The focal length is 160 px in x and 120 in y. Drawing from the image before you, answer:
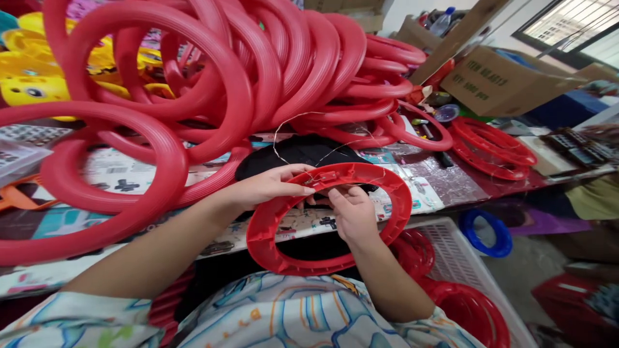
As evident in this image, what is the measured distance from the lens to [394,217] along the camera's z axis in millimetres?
303

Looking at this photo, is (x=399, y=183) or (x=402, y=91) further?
(x=402, y=91)

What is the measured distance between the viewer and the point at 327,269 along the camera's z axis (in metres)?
0.296

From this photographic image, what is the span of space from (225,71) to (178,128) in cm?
18.1

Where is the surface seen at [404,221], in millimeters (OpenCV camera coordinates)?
(182, 127, 312)

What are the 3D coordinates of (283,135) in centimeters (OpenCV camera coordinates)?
(-7.4, -12.6, 38.1)

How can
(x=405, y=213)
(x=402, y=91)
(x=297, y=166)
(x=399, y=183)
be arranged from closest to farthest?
1. (x=297, y=166)
2. (x=399, y=183)
3. (x=405, y=213)
4. (x=402, y=91)

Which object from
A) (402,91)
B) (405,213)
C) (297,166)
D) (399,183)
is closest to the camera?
(297,166)

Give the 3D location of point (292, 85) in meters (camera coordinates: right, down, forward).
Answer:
(-0.037, -0.204, 0.271)

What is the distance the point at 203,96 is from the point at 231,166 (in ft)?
0.528

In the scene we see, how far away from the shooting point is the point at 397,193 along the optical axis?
10.83 inches

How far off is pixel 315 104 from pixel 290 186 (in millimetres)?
204

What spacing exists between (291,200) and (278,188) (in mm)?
47

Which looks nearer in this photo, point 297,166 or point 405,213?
point 297,166

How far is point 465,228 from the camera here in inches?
31.96

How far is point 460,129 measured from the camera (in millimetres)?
496

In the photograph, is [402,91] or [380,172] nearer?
[380,172]

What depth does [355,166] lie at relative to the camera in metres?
0.226

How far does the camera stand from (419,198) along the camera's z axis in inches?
14.36

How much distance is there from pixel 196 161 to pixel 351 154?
30.9cm

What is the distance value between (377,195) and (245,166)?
0.936ft

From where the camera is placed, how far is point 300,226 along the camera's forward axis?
0.276 metres

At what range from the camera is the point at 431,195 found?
37.7 cm
